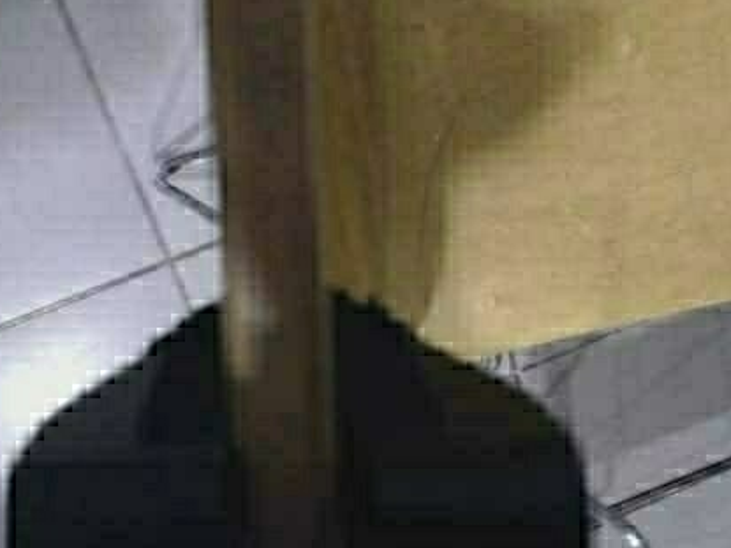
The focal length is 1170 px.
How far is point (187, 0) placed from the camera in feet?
2.881

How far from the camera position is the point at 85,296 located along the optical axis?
38.53 inches

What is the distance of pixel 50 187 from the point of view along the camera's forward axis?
924mm

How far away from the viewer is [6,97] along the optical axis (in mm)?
879

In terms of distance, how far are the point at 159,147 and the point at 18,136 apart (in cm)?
10.9

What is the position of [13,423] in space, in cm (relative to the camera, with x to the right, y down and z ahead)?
(-30.9, 13.1, 101.9)

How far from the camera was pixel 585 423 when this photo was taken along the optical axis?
45.10 inches

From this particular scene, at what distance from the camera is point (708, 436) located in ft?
3.962

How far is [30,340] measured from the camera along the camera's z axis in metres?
0.985

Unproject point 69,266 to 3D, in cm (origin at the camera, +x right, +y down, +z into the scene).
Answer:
(-24.5, -0.6, 96.3)

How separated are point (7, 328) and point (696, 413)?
67.4 centimetres

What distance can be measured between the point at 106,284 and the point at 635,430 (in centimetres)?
54.3

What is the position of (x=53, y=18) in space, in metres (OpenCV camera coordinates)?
(-0.231, -0.189, 0.860)

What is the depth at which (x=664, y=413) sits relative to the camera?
1.171 m

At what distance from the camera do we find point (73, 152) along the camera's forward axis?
36.05 inches

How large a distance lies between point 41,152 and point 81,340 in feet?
0.585
